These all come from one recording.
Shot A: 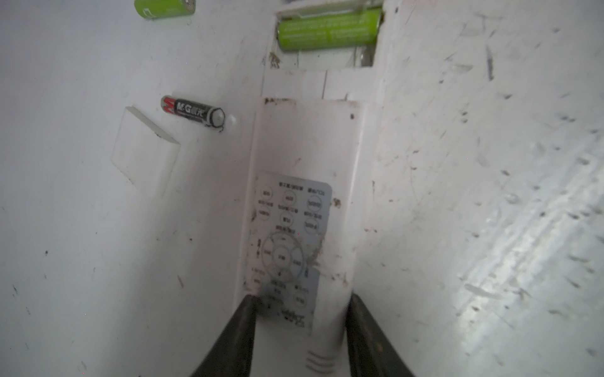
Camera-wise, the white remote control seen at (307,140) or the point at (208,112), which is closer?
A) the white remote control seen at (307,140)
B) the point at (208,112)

A) the white remote control seen at (307,140)

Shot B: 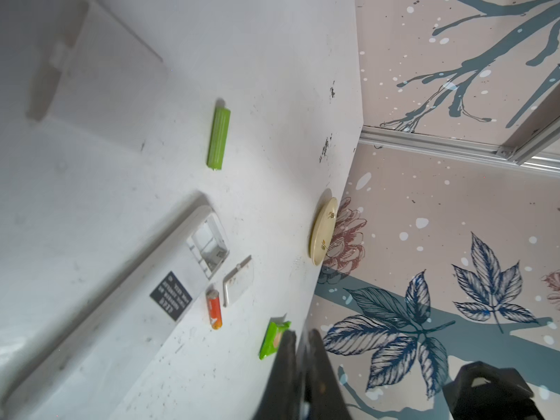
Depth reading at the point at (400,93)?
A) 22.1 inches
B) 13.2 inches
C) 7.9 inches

A) 22.1 inches

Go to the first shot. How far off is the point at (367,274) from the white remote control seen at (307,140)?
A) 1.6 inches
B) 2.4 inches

B) 2.4 inches

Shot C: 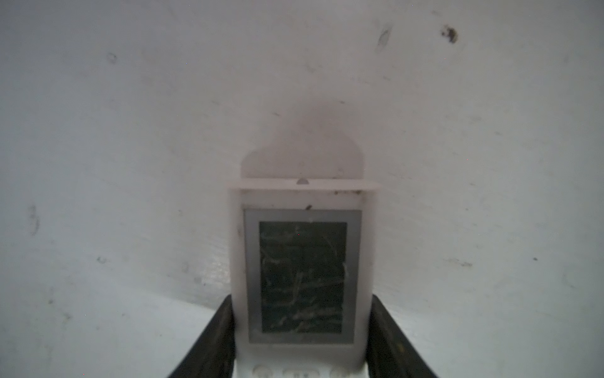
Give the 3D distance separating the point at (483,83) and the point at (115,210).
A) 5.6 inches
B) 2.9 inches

A) 5.6 inches

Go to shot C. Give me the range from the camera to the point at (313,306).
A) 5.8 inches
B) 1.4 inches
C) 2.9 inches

C) 2.9 inches

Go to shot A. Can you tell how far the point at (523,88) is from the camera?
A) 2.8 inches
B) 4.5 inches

A) 2.8 inches

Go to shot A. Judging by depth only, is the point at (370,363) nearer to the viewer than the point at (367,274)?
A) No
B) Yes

B) Yes

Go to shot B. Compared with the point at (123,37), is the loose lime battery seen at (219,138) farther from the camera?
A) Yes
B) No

A) Yes

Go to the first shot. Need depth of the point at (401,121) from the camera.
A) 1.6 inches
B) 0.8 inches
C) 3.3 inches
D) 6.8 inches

C) 3.3 inches

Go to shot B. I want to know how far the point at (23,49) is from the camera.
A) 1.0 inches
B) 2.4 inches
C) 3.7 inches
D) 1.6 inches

C) 3.7 inches

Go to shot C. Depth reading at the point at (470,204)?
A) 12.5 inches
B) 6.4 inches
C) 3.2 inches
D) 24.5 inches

C) 3.2 inches

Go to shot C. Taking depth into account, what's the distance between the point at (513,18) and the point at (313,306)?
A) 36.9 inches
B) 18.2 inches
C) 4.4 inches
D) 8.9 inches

C) 4.4 inches

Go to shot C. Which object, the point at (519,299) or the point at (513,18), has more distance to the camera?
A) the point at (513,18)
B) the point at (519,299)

B) the point at (519,299)

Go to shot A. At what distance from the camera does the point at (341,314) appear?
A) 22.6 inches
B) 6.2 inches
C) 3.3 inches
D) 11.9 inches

C) 3.3 inches

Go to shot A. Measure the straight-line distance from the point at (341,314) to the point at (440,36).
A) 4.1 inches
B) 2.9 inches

A) 4.1 inches

